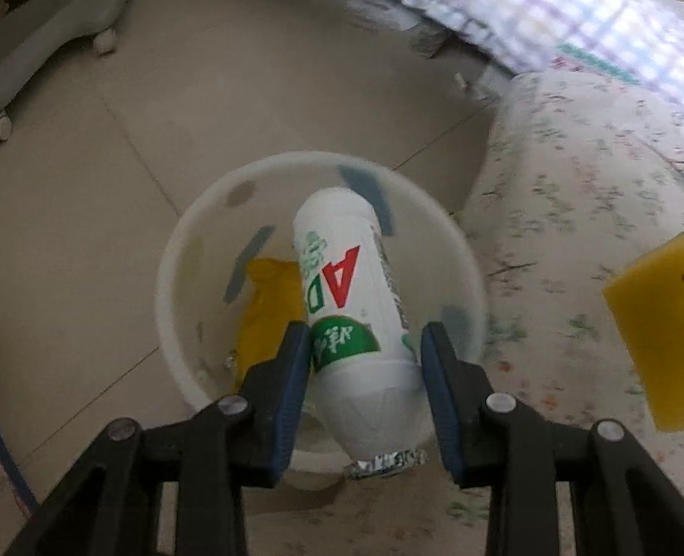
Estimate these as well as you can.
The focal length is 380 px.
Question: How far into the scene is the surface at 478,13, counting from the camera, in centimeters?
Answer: Roughly 41.0 cm

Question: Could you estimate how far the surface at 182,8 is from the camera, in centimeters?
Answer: Roughly 72.8 cm

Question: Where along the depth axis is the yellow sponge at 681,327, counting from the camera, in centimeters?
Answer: Roughly 10.2 cm

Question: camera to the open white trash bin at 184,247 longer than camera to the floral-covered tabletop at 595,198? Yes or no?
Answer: No

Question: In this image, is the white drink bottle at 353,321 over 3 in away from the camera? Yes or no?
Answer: Yes

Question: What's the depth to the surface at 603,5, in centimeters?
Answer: Roughly 31.0 cm

